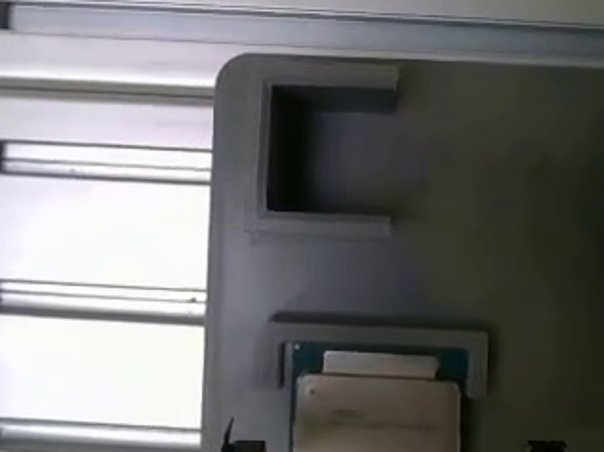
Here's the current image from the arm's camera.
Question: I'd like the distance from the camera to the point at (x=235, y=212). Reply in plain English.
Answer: I'd estimate 204 mm.

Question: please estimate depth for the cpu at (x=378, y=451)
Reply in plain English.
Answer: 190 mm or so.

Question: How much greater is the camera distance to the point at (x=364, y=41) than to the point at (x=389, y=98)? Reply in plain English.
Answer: Looks like 31 mm.

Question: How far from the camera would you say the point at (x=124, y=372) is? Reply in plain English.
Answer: Estimated at 215 mm.

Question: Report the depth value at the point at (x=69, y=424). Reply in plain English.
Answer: It's about 218 mm away.

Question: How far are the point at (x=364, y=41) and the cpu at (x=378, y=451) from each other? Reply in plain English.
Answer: My estimate is 110 mm.

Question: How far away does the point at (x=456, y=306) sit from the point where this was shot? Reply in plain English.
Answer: Looks like 202 mm.

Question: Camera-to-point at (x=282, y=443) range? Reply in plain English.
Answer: About 204 mm from the camera.

